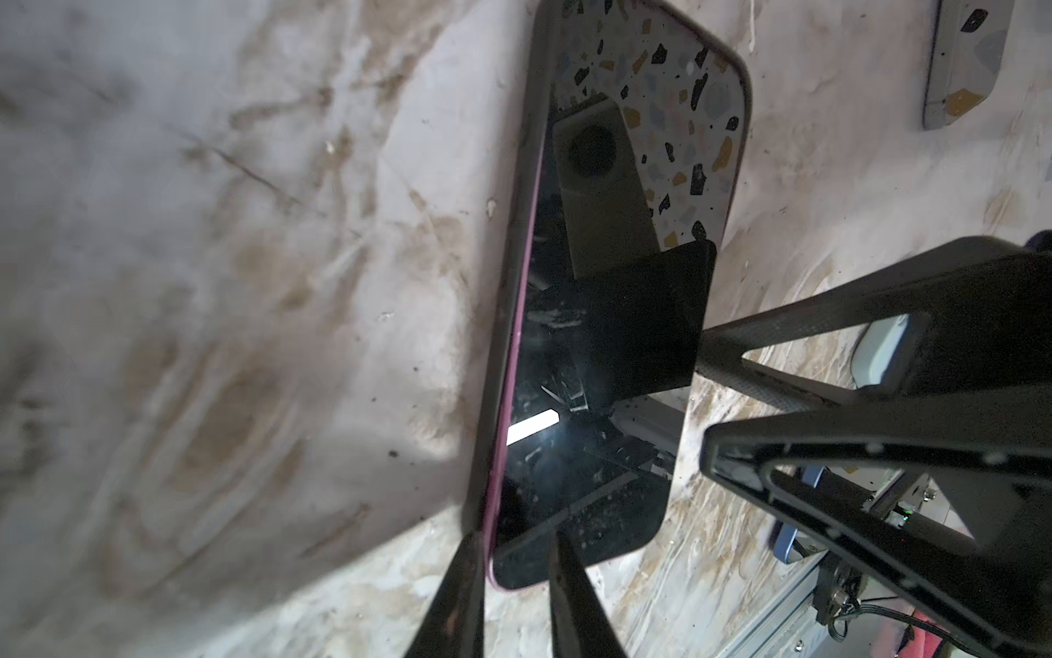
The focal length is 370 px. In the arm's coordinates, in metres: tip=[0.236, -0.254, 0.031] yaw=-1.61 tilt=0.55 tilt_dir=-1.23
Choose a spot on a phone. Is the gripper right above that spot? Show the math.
Phone: at (637, 88)
Where the gripper would land: (489, 521)
Gap right in the picture ≈ 0.045 m
Gap up in the picture ≈ 0.109 m
Picture right, in the arm's axes = (cos(yaw), sin(yaw)) = (cos(-1.61), sin(-1.61)) = (-0.039, -0.999)
Picture up, in the arm's axes = (-sin(yaw), cos(yaw)) = (0.999, -0.039)
Move = gap right × picture right + gap up × picture up = 0.045 × (-0.039, -0.999) + 0.109 × (0.999, -0.039) = (0.107, -0.049) m
Target = tip + move = (0.236, -0.254) + (0.107, -0.049) = (0.343, -0.303) m
Length of the move = √(0.107² + (-0.049)²) = 0.118 m
Lined up (within 0.02 m)? 0.118 ≥ 0.02, so no
